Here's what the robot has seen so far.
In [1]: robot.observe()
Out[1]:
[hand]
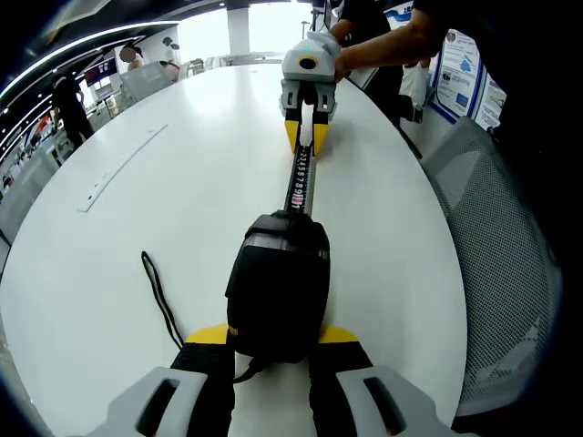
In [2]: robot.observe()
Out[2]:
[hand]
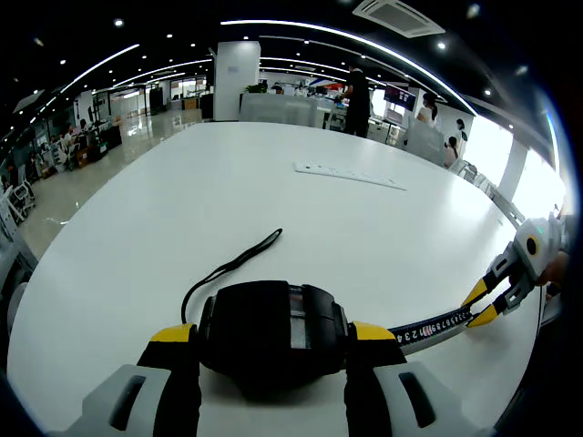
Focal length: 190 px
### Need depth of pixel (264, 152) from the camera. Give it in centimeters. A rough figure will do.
46 cm.

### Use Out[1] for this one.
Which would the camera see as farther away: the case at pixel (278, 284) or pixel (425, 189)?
Pixel (425, 189).

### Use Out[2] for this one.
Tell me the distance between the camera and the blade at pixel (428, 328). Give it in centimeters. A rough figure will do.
14 cm.

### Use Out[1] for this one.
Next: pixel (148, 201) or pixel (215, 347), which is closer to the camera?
Pixel (215, 347).

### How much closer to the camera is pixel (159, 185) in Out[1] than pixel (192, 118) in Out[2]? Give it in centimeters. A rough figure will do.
365 cm.

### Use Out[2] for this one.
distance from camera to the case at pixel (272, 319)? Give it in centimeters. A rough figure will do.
7 cm.

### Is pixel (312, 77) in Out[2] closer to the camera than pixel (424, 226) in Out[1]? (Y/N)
N.

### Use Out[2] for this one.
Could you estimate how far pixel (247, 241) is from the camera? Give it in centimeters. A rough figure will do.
22 cm.

